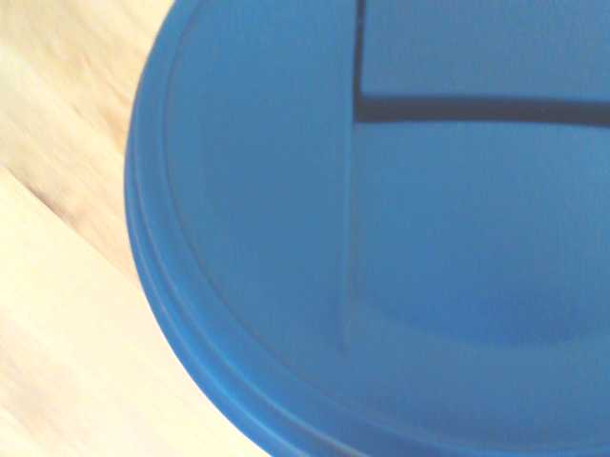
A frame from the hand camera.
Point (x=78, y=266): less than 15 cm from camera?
no

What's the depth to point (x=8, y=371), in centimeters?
33.9 cm

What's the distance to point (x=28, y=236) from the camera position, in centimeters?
33.0 cm

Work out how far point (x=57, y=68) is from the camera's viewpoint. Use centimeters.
32.4 cm

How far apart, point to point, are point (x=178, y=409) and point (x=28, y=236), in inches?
5.3 in

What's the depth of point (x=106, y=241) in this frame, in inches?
13.2 in

